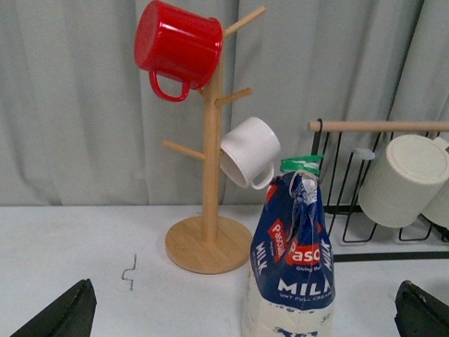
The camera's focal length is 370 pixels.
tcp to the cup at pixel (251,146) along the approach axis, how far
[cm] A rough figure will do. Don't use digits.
Thirty-five centimetres
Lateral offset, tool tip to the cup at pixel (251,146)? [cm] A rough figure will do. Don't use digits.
Right five centimetres
